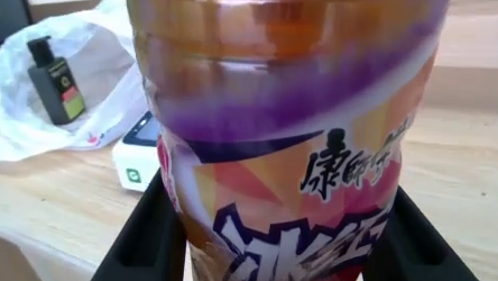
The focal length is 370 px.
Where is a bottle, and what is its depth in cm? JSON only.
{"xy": [49, 72], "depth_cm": 55.9}
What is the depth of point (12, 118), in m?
0.561
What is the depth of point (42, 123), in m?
0.586
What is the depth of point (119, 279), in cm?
7.6
